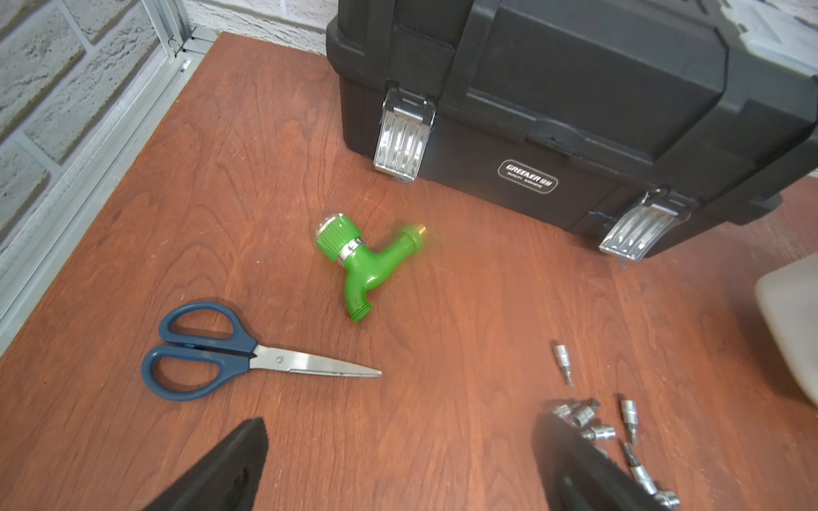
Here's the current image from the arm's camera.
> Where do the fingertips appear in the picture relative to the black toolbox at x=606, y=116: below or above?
below
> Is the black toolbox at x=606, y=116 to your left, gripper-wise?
no
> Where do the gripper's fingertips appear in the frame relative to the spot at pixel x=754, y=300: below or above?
below
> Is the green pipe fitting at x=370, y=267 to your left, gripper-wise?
yes
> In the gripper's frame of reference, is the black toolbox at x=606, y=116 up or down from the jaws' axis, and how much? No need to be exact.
up: 8 centimetres
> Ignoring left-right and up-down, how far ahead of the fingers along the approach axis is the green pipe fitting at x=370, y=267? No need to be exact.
16 centimetres
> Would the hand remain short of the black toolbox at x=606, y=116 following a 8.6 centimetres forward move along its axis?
yes
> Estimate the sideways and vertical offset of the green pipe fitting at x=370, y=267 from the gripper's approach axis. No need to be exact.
left: 3 centimetres; down: 3 centimetres
